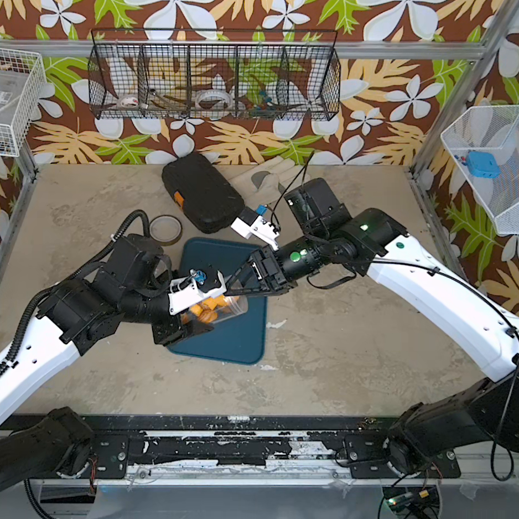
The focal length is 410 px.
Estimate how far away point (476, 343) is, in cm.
44.9
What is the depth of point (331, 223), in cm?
58.6
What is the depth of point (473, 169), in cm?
87.1
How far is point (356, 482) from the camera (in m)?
0.735
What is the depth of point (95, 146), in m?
1.216
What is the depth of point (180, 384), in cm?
84.8
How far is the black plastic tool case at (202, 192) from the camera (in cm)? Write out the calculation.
Opposite edges: (178, 211), (226, 174)
Actual span ≈ 17.4 cm
Span in pixels = √((226 - 178)² + (211 - 174)²) = 61 px
Depth = focal length · actual span / span in pixels = 410 · 17.4 / 61 = 117.0 cm
